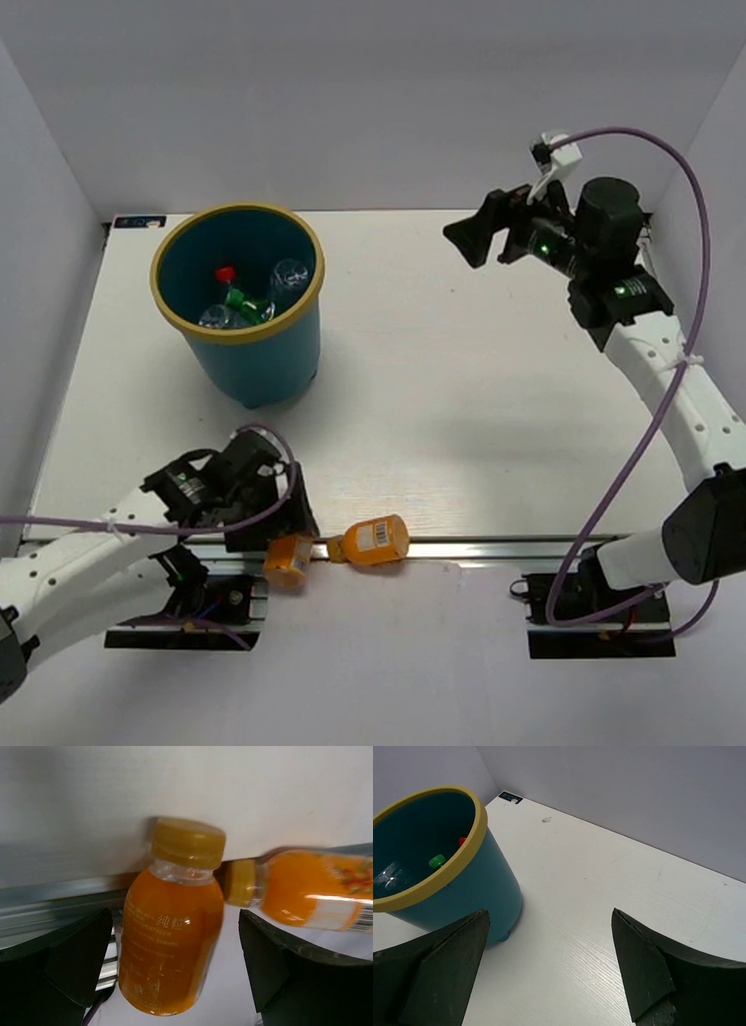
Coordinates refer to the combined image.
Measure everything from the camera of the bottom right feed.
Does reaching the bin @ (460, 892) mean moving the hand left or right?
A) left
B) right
A
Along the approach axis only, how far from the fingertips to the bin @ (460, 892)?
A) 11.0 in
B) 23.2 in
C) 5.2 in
C
